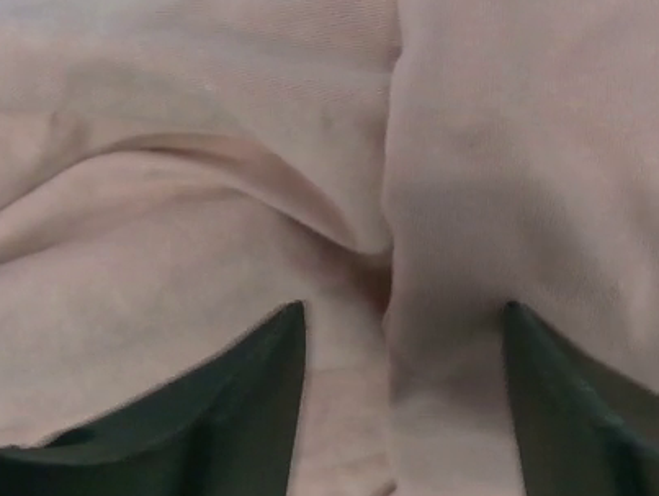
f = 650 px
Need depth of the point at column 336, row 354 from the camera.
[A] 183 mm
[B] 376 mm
A
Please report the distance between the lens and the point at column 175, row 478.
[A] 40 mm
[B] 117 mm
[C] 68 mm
C
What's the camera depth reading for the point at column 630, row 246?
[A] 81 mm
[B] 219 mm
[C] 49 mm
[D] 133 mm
D
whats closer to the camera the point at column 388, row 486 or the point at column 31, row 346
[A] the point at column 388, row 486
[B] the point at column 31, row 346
B
